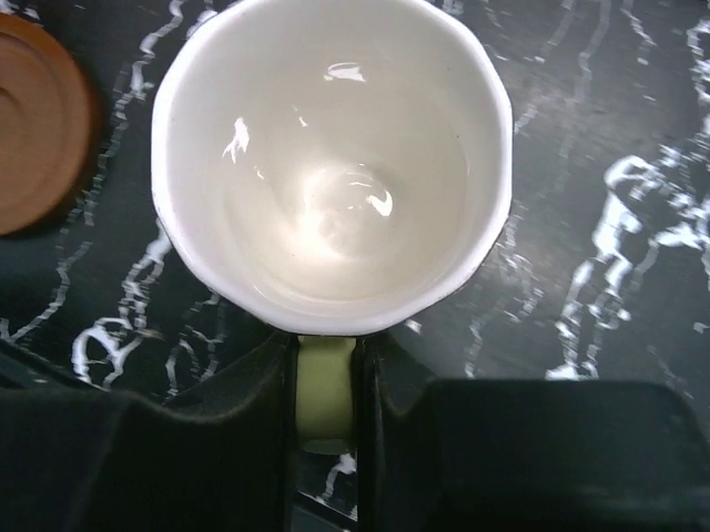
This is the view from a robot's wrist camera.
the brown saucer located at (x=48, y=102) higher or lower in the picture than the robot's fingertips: higher
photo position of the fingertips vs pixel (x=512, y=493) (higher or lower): higher
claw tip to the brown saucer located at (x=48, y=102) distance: 18.1 cm
